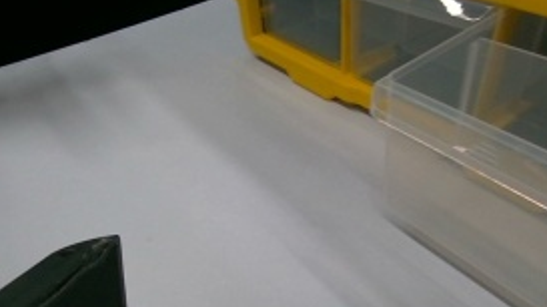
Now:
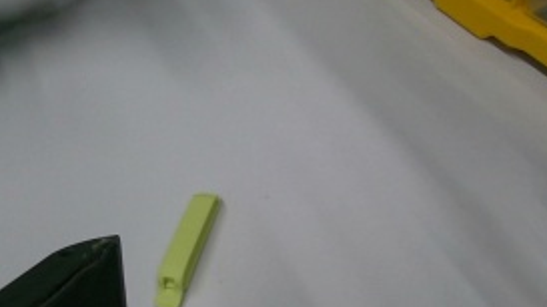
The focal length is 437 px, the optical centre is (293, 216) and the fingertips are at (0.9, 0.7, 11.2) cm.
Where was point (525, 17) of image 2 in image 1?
[354, 79]
